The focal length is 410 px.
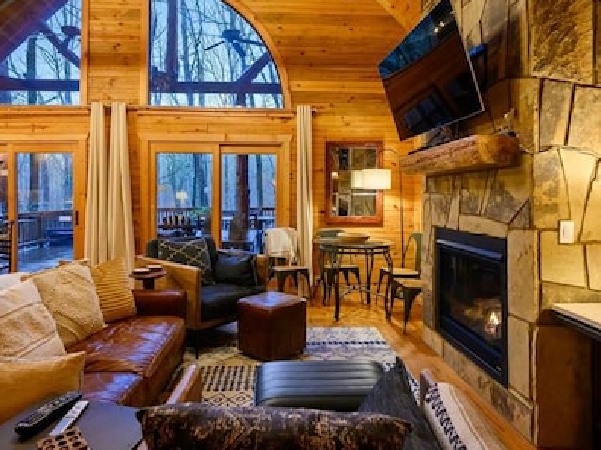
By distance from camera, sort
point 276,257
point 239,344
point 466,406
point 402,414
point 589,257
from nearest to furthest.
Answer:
point 466,406 < point 402,414 < point 589,257 < point 239,344 < point 276,257

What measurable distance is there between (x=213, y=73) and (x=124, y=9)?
1368 millimetres

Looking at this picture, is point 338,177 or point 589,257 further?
point 338,177

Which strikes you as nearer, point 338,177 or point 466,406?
point 466,406

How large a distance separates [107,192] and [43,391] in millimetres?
4044

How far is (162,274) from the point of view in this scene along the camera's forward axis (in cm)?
323

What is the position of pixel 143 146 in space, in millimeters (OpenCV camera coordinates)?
(-2011, -1019, 5069)

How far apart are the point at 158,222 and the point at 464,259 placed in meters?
3.79

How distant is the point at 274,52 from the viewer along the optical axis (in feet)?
17.0

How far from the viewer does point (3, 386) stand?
4.27ft

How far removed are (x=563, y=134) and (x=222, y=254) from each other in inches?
118

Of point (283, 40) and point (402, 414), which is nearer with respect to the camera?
point (402, 414)

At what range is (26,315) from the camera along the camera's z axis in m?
2.00

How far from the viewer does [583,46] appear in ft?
7.13

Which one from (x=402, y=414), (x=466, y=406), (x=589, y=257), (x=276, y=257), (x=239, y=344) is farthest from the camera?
(x=276, y=257)

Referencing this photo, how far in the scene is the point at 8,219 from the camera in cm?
506

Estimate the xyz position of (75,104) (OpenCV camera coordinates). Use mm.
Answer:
(-2884, -1560, 4991)

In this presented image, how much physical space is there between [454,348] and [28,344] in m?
2.75

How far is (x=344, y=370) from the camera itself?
2.14m

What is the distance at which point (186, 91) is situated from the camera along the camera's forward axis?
522cm

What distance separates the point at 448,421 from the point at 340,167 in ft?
14.3

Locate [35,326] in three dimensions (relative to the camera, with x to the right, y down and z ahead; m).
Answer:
(-1.33, 0.50, 2.03)

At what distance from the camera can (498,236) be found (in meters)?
2.53
